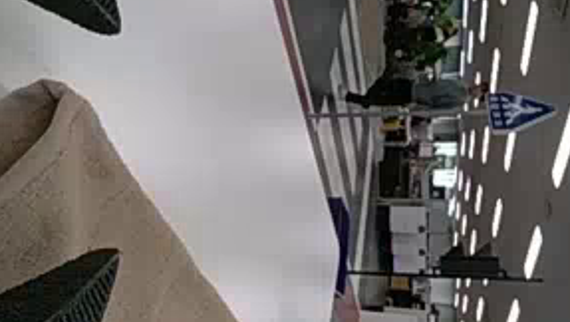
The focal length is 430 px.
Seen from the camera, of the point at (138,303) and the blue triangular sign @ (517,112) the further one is the blue triangular sign @ (517,112).
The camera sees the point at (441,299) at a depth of 8.31 meters.
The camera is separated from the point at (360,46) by 6.83 meters.
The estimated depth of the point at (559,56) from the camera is 5.27 meters.
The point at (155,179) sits 0.35 meters from the camera.
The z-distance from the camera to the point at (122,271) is 0.31 meters.
